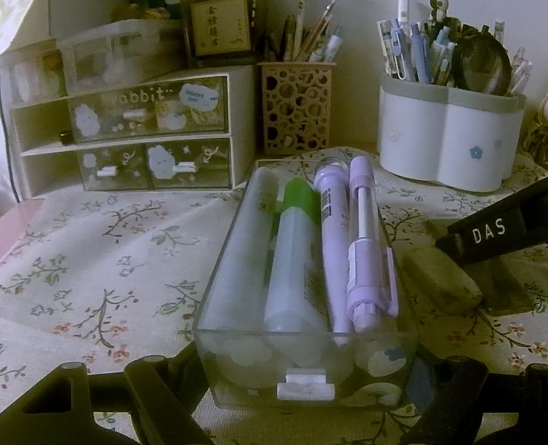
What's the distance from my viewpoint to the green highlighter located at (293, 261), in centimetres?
14.3cm

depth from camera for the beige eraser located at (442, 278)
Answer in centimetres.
18.5cm

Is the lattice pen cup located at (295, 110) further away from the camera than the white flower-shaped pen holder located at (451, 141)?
Yes

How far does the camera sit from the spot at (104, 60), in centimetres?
25.3cm

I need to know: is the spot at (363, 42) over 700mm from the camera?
No

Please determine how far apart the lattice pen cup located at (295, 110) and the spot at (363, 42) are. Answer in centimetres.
11.8cm

